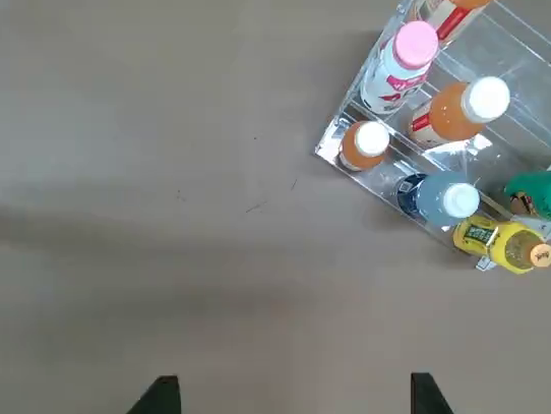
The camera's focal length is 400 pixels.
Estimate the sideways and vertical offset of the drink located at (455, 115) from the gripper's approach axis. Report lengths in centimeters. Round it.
right: 14 centimeters, up: 15 centimeters
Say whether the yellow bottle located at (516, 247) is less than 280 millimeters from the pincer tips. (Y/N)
N
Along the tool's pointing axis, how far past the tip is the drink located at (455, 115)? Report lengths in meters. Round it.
0.26 meters
